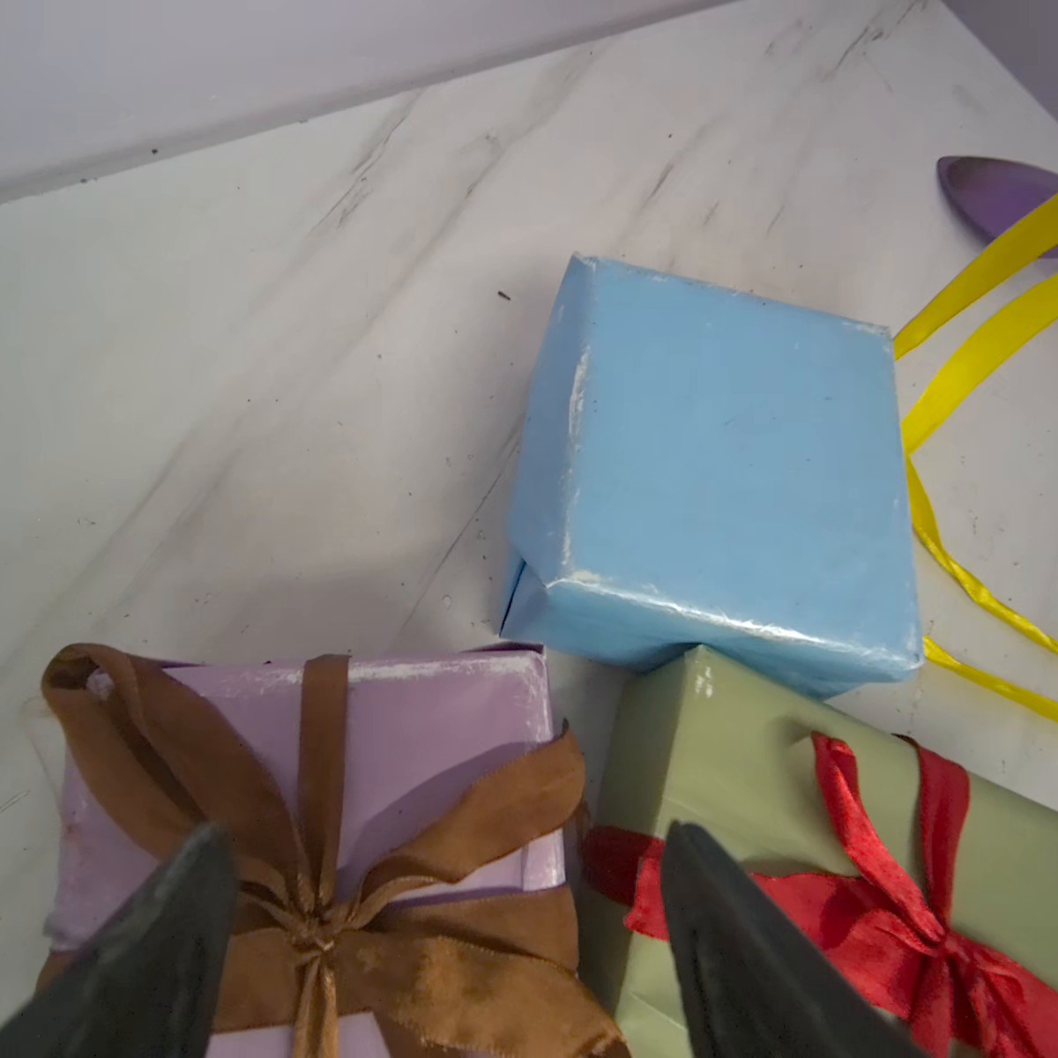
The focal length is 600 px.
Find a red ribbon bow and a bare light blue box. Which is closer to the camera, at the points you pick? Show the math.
Red ribbon bow: pixel (922, 972), depth ≈ 17.5 cm
Bare light blue box: pixel (711, 487), depth ≈ 20.7 cm
Depths: 17.5 < 20.7
Closer to the camera: red ribbon bow
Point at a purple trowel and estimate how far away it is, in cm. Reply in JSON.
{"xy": [993, 189], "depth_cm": 36.7}
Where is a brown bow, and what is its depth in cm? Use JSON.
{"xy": [458, 972], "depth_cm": 14.9}
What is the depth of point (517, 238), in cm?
33.6
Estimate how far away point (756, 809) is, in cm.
18.8
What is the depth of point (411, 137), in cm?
35.2
